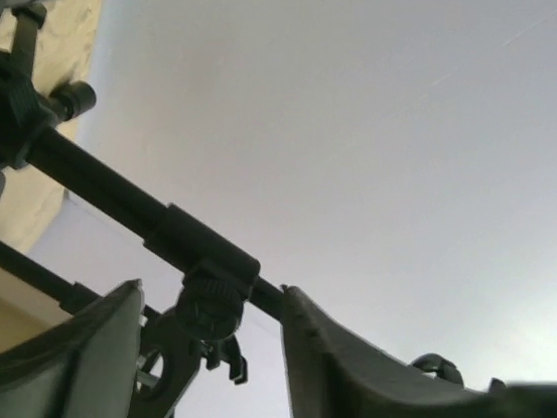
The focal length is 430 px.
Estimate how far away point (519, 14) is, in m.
0.24
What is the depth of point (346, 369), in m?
0.07
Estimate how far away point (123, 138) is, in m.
0.59
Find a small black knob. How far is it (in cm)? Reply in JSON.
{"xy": [207, 309], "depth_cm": 13.8}
